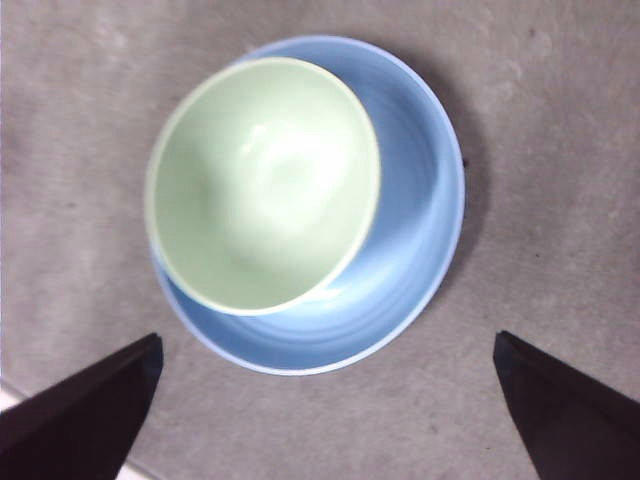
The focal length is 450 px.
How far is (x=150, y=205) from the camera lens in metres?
0.266

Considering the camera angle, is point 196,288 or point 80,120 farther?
point 80,120

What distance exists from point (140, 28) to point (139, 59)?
1.04 inches

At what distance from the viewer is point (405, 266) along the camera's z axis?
0.865ft

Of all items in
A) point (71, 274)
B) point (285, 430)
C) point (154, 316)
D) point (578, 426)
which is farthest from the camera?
point (71, 274)

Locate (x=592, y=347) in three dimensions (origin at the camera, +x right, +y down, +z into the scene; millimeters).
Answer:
(133, 55, 228)

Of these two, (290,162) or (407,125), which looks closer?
(407,125)

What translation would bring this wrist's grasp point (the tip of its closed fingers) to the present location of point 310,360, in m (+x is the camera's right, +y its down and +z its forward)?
(-0.011, 0.040, 0.134)

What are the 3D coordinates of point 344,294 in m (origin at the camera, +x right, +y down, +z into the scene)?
(0.010, 0.034, 0.276)

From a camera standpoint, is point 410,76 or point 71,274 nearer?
point 410,76

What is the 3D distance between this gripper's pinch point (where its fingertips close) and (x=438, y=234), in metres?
0.142

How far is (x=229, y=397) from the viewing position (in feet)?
0.972

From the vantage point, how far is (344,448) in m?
0.266

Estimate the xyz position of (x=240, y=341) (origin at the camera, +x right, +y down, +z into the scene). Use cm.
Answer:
(-5.4, 6.3, 27.7)

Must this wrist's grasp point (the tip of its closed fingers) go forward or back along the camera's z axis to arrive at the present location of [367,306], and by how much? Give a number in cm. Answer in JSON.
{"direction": "forward", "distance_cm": 14.4}

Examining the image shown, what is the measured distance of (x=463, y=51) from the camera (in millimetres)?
269

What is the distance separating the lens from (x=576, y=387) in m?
0.090

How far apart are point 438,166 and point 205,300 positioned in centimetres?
14.9

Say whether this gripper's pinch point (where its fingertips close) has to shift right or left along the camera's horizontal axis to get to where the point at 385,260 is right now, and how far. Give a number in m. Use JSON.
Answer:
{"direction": "right", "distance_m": 0.034}

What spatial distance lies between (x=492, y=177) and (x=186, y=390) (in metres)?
0.240

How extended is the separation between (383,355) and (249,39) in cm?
23.6

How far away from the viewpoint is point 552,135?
0.246 m

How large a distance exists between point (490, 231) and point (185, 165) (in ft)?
0.613

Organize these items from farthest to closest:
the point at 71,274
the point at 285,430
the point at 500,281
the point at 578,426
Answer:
the point at 71,274
the point at 285,430
the point at 500,281
the point at 578,426

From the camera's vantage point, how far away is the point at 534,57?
25.4 centimetres

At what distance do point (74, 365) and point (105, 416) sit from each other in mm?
293

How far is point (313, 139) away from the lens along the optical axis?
0.950 ft
